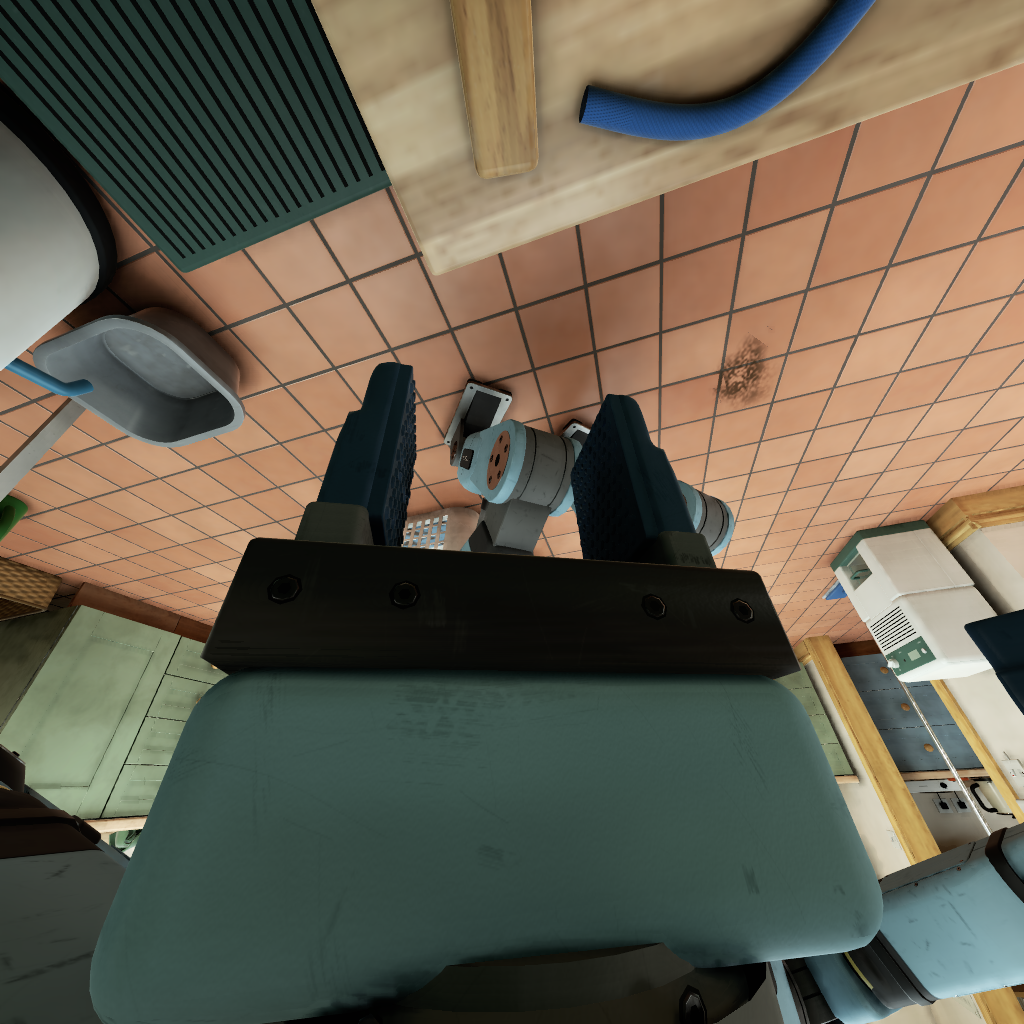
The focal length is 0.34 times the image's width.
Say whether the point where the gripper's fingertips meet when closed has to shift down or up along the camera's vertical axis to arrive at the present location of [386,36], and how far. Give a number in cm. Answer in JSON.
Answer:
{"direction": "up", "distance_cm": 26.2}

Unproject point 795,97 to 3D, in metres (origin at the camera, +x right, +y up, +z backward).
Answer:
(0.194, 0.284, -0.267)

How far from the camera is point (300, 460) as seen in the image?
1186 millimetres

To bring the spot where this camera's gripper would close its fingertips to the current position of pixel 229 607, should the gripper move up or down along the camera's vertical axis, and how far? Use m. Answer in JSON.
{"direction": "down", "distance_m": 0.042}

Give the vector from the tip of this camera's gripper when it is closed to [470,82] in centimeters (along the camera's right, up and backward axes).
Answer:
(-2.2, 22.8, -10.3)

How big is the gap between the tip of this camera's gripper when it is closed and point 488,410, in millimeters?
924

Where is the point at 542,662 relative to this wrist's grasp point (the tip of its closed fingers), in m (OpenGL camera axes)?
(0.007, -0.051, 0.068)

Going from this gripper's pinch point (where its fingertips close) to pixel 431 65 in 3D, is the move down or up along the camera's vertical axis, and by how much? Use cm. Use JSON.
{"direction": "up", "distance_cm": 25.6}

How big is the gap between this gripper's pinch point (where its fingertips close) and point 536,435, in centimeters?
45.0

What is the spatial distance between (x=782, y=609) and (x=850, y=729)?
1.04m

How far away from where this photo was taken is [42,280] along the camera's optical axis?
0.58 meters

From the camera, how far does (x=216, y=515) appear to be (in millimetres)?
1391

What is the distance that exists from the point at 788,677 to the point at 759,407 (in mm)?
2941

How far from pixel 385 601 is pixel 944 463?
78.08 inches

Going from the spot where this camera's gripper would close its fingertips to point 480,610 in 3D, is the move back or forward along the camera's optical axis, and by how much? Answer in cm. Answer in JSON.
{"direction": "back", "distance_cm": 6.5}

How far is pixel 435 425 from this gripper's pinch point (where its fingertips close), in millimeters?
1016

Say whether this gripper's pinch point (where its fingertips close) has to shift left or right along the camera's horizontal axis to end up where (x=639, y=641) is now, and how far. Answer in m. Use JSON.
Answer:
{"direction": "right", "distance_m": 0.024}

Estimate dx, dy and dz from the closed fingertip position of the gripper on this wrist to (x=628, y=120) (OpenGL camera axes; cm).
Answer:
(8.0, 23.3, -13.1)

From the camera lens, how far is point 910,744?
2.67 meters

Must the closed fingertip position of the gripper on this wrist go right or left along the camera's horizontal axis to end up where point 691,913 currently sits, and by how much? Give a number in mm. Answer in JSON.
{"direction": "right", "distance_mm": 24}
